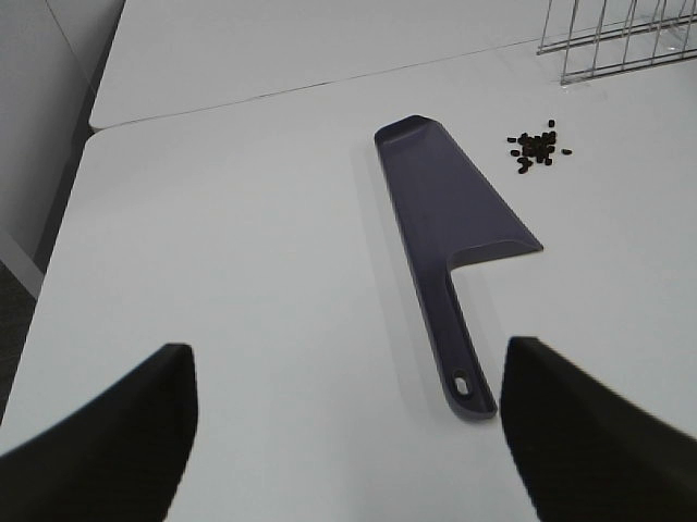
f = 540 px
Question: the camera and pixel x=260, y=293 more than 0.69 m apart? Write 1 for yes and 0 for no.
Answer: 0

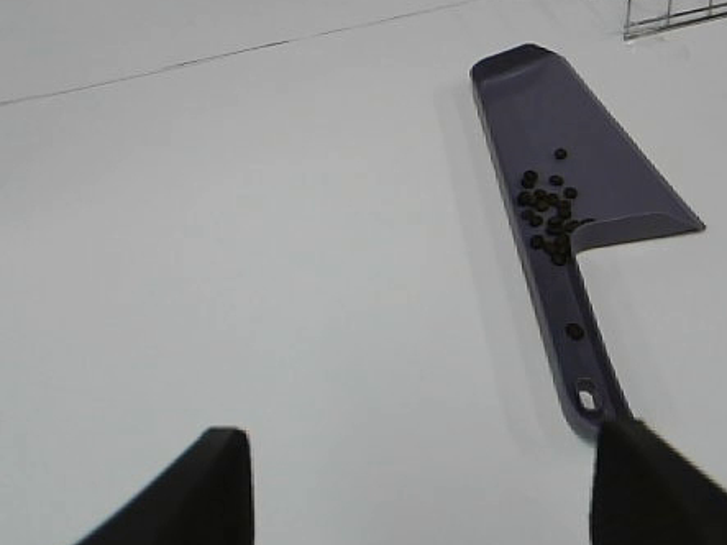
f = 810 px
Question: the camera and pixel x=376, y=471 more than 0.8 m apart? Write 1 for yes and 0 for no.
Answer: 0

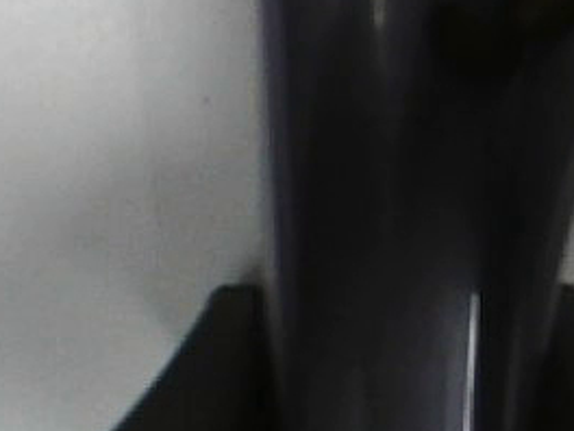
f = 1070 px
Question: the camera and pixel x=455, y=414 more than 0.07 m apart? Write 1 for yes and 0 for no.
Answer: 1

